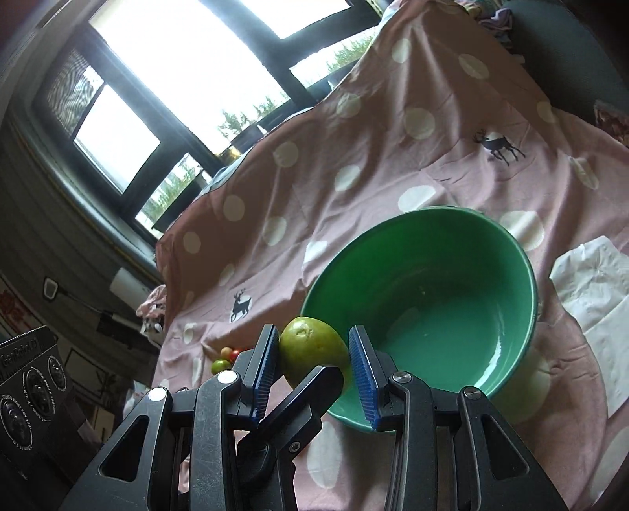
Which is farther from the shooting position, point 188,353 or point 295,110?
point 295,110

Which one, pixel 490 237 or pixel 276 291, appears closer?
pixel 490 237

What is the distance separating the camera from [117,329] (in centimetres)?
109.1

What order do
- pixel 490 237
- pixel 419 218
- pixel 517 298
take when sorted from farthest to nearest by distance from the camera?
pixel 419 218, pixel 490 237, pixel 517 298

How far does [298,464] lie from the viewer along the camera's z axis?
0.20 m

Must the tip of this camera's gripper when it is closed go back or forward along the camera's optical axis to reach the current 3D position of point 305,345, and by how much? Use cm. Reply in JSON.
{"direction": "back", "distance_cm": 2.1}

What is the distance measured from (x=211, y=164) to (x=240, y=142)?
0.21m

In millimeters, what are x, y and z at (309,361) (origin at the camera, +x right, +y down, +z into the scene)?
(-2, 42, 106)

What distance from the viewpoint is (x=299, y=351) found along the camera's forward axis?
108 millimetres

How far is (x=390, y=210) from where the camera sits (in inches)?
14.71

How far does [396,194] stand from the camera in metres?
0.39

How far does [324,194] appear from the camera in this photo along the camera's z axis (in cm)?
49.7

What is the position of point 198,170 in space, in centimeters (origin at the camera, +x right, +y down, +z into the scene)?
(-64.2, -55.3, 116.5)

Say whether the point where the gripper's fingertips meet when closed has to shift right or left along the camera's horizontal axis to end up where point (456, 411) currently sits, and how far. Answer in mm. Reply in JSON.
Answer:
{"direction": "right", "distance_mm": 47}

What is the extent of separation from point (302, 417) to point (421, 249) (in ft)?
0.71

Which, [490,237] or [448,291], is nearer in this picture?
[490,237]

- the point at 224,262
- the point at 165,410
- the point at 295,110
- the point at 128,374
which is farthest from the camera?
the point at 128,374

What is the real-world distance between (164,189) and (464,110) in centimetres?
146.8

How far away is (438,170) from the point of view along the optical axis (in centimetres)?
35.8

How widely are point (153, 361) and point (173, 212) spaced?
123.4 cm

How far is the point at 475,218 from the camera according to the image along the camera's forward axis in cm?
17.5

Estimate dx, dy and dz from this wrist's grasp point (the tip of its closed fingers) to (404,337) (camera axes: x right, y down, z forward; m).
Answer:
(0.092, 0.033, 0.102)

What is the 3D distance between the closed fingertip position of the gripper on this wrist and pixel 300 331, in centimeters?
1.9

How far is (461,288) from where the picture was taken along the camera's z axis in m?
0.22

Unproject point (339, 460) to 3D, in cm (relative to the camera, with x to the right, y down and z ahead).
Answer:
(2.1, 15.7, 15.5)

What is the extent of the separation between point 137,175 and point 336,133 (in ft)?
3.98

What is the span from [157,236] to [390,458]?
164.2 cm
